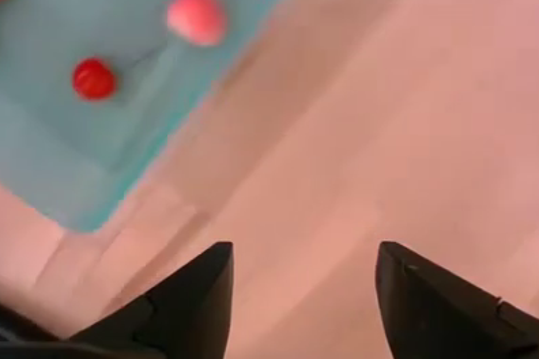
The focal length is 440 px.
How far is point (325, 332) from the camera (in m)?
0.357
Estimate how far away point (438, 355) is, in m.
0.076
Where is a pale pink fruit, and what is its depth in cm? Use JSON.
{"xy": [195, 12], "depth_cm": 25.5}
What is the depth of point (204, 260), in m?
0.093
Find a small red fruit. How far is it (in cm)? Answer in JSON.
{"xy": [93, 74], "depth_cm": 26.5}
